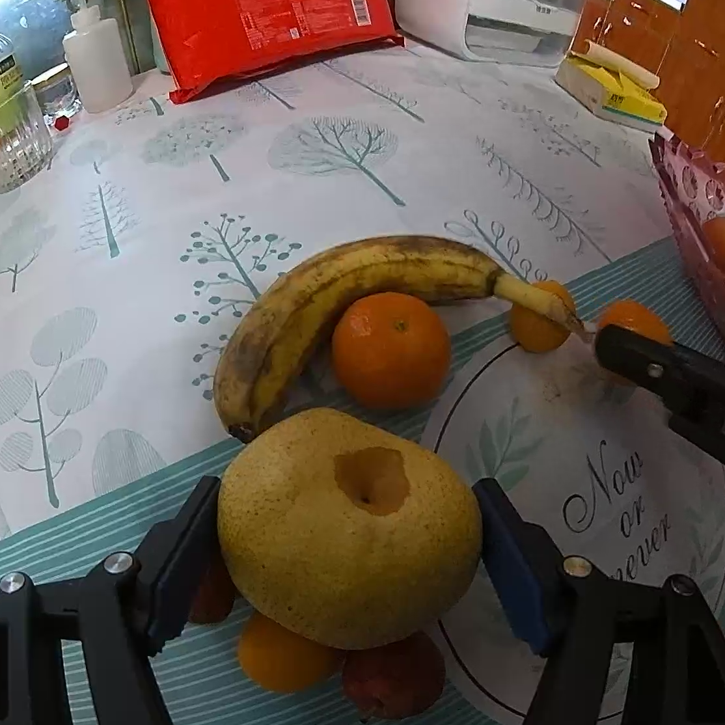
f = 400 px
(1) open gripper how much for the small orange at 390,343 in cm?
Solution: 4.3 centimeters
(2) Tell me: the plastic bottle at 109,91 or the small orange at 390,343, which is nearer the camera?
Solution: The small orange
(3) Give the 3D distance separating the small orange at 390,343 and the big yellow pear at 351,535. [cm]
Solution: 7.3 centimeters
